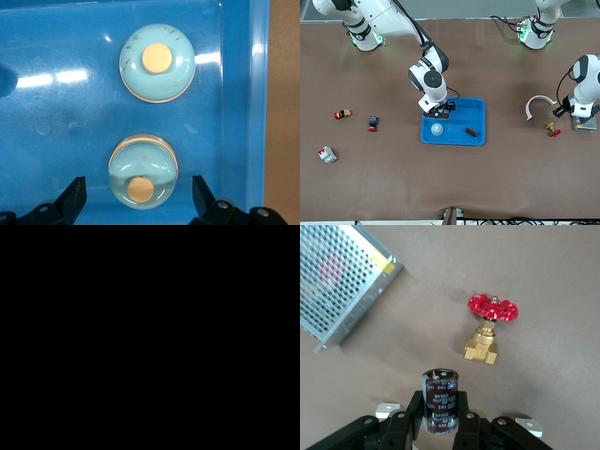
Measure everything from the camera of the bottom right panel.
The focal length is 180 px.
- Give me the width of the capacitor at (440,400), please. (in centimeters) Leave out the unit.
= 3
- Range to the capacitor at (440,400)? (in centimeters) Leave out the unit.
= 14
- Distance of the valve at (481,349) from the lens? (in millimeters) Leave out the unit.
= 200
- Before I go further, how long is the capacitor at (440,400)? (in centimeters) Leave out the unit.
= 5
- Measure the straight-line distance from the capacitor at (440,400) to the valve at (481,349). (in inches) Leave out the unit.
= 3
